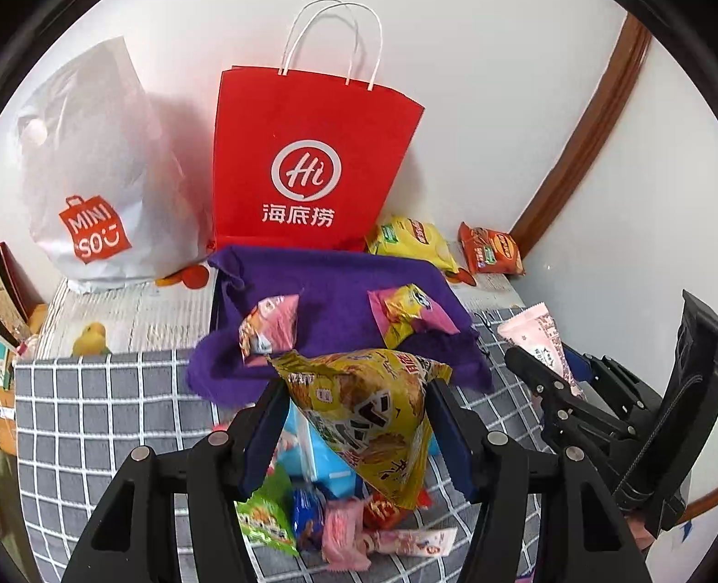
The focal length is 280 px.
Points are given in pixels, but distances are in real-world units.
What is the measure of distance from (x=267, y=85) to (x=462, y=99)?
326 mm

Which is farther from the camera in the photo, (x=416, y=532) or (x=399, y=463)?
(x=416, y=532)

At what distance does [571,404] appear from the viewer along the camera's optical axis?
0.380ft

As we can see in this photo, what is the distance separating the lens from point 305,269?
40.4 centimetres

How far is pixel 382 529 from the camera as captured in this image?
18.8cm

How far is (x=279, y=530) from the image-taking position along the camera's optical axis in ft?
0.511

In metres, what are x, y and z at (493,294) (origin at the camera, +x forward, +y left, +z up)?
(0.535, -0.276, -0.003)

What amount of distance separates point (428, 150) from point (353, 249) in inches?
9.03

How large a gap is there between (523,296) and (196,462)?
793 millimetres

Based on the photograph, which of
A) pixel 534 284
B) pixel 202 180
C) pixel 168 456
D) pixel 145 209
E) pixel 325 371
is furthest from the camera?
pixel 534 284

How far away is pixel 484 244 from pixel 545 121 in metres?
0.324

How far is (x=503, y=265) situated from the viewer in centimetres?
58.9

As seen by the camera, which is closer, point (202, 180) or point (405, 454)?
point (405, 454)

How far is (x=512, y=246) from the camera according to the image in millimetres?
611

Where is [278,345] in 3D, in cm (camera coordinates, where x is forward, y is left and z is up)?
(27.3, 8.1, -5.4)

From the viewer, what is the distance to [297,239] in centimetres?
38.8

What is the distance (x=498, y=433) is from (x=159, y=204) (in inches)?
14.14

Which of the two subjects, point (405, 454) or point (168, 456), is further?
point (405, 454)

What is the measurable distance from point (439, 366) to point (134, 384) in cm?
29.6

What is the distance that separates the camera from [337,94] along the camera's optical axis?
0.811ft

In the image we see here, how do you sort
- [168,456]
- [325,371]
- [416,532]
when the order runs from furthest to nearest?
[416,532] → [325,371] → [168,456]

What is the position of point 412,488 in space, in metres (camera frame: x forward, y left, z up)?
(0.105, -0.025, -0.090)

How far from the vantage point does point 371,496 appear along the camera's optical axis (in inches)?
8.16
